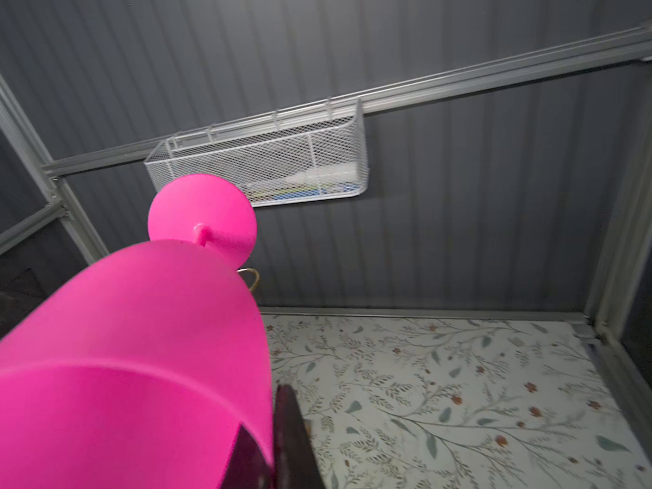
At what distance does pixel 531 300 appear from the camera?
0.720m

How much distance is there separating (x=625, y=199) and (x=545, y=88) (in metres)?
0.220

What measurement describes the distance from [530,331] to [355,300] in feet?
1.116

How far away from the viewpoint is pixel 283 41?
0.493 metres

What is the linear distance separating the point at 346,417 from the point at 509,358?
31.2 cm

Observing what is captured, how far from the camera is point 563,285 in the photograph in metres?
0.690

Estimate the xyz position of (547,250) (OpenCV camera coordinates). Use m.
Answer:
(0.397, 0.006, 0.651)

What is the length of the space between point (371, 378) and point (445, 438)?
0.476 ft

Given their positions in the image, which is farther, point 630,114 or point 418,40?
point 630,114

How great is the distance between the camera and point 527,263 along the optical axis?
2.209ft

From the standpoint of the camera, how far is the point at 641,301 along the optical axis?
0.615m

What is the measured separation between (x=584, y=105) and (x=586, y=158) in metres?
0.081

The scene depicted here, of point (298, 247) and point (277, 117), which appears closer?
point (277, 117)

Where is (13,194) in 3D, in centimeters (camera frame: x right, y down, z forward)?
(-77.1, -11.5, 64.4)

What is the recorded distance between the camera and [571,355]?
2.053ft

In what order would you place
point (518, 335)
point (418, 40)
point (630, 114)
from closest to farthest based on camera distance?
point (418, 40) → point (630, 114) → point (518, 335)

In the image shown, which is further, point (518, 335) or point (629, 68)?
point (518, 335)

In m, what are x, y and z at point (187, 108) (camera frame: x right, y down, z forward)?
(-0.283, -0.259, 0.580)

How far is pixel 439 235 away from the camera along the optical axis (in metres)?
0.665

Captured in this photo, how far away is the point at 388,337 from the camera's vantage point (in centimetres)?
71.2

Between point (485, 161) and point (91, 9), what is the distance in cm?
75.5

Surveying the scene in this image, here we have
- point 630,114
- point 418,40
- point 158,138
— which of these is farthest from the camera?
point 158,138

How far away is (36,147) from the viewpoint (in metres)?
0.672
